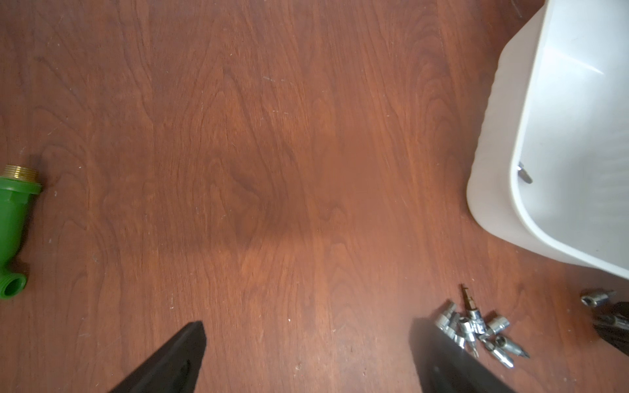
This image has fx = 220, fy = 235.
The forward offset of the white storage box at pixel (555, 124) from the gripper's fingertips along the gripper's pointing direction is 19.9 centimetres.
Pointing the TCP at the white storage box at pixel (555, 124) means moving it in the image up.
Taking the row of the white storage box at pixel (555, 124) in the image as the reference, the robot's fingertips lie below it.
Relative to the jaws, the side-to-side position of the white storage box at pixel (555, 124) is 28.2 centimetres right.
